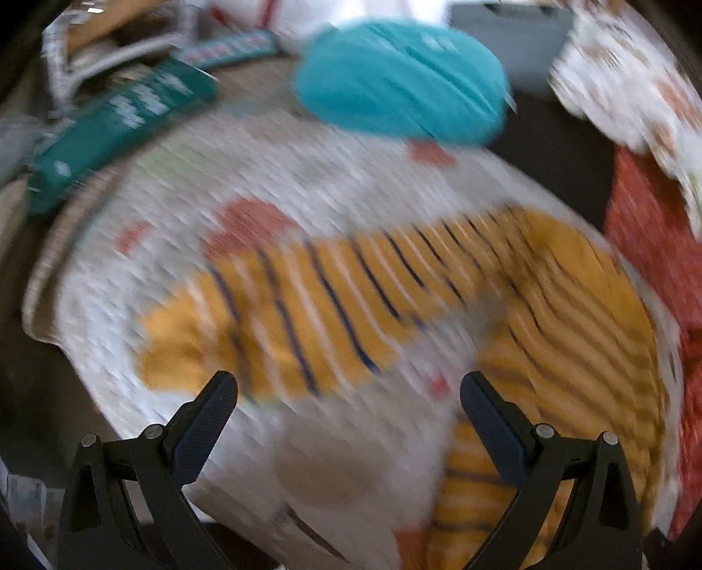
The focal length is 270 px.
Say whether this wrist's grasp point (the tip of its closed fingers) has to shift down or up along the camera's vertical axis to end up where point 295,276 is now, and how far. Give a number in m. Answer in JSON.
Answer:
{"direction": "up", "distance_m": 0.049}

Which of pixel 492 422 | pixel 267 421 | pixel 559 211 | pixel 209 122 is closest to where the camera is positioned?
pixel 492 422

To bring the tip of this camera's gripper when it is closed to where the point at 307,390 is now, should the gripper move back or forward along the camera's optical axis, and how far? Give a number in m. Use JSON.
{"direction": "forward", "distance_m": 0.038}

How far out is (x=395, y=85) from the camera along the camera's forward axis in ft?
0.994

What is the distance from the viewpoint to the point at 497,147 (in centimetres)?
45.0

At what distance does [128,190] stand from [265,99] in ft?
0.967

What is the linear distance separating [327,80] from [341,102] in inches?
1.78

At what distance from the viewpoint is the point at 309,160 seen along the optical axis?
319 millimetres

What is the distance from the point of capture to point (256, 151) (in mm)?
313

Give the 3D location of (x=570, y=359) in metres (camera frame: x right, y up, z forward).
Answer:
(0.219, -0.064, 0.195)

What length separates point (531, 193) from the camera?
0.384 m

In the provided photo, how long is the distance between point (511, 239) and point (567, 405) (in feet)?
0.627

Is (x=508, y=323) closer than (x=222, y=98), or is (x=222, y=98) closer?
(x=508, y=323)

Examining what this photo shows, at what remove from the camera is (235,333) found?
0.168 m

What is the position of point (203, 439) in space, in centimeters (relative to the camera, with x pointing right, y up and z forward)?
(-5.0, -4.9, 7.3)

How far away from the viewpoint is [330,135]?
0.364 metres

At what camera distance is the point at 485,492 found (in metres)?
0.124

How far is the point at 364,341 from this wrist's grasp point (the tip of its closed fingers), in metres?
0.063

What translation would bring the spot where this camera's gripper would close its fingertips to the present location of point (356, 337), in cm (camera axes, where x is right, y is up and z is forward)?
(0.6, 0.5, 6.1)

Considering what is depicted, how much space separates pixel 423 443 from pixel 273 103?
0.540m

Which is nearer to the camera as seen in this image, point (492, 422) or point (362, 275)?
point (492, 422)

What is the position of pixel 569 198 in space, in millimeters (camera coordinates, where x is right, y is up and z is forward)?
(471, 207, 405)

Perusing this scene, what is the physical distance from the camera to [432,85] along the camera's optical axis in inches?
11.93

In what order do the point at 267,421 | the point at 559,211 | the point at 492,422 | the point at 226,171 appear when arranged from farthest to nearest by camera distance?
1. the point at 559,211
2. the point at 226,171
3. the point at 267,421
4. the point at 492,422

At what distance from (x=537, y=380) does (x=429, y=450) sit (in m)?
0.108

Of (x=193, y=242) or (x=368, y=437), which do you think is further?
(x=193, y=242)

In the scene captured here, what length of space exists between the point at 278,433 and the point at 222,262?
5.07 inches
